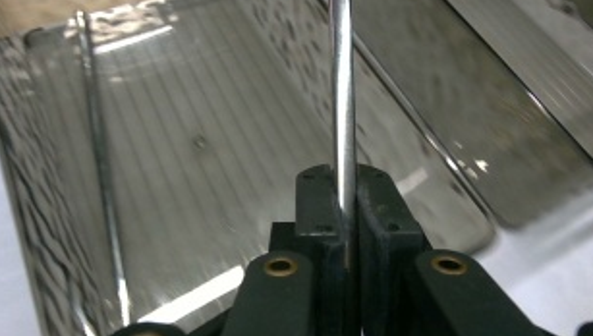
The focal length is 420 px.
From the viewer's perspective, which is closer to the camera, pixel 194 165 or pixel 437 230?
pixel 437 230

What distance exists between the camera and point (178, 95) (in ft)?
0.865

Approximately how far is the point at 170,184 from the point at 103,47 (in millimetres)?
114

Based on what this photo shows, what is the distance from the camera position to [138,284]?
0.205 meters

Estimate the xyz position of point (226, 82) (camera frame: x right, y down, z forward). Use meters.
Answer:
(-0.045, -0.055, 0.273)

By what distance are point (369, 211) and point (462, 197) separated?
94 mm

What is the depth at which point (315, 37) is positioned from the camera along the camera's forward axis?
0.748ft

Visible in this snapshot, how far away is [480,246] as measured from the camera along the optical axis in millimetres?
153

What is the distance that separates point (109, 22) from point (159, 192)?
0.138 m

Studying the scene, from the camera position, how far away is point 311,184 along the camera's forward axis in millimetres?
104

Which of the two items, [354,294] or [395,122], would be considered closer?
[354,294]

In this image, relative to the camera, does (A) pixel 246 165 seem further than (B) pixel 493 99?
Yes

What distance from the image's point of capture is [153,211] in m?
0.225

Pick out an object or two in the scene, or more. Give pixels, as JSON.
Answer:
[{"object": "rod", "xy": [340, 84]}]

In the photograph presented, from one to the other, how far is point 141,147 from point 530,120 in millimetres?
206

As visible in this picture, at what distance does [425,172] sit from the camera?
182 mm

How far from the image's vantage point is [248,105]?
0.265m

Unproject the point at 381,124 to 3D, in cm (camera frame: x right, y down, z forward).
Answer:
(4.1, -2.1, 20.1)
